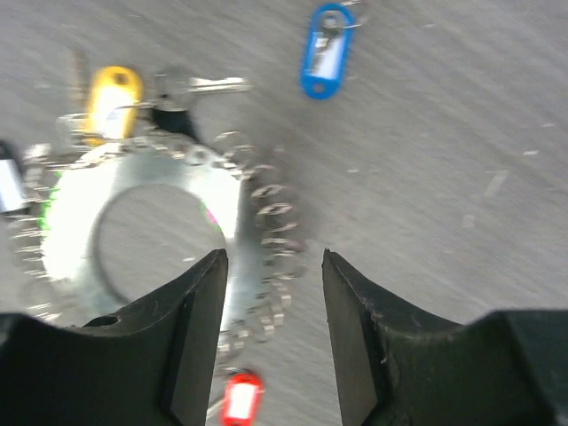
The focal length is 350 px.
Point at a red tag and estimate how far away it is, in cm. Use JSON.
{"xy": [243, 390], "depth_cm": 23.5}
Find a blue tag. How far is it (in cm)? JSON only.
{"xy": [320, 83], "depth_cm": 19.1}
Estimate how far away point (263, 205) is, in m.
0.207
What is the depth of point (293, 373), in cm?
23.3
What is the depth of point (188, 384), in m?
0.088
